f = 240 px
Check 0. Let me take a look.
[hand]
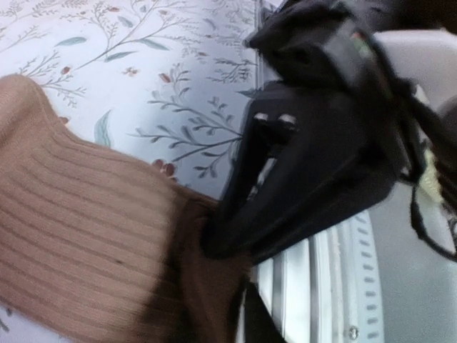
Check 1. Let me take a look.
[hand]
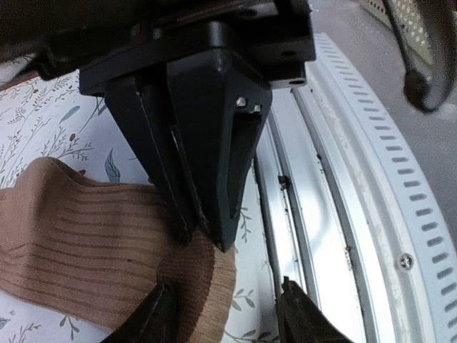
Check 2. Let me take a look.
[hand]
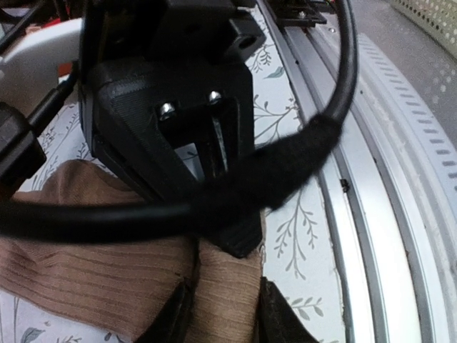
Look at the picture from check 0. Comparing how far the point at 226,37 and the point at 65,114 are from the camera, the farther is the point at 226,37.
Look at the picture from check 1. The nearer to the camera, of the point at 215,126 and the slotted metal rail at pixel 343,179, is the point at 215,126.
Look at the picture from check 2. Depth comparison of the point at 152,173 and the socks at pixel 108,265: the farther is the socks at pixel 108,265.
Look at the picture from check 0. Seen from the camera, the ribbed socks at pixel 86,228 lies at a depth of 0.082m.
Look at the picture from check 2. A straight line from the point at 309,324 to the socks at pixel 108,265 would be 0.100m long.
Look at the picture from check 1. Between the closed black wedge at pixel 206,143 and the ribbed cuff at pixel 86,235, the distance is 0.092m.
